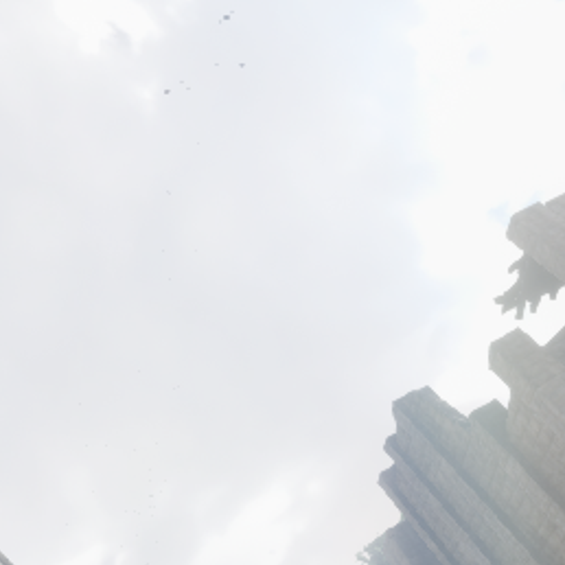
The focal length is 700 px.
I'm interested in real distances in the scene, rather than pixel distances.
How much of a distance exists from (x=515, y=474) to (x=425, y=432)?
20.0 feet

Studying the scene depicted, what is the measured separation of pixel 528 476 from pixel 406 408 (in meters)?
7.96

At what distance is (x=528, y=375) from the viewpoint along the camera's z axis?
1007 inches

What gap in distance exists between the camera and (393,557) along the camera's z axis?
1943 inches

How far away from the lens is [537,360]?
2592cm

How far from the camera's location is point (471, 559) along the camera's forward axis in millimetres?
38895

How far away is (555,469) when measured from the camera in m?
27.8

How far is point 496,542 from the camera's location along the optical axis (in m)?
35.2

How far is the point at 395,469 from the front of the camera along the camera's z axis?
44.0 m

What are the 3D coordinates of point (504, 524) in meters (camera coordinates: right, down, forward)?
(8.70, 10.08, 32.72)

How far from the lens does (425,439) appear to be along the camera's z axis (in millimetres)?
35143

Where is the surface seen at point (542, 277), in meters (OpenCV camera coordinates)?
(10.31, -0.33, 32.69)

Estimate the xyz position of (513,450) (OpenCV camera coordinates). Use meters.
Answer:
(8.15, 6.24, 29.34)

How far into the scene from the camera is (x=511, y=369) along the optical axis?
25981 millimetres
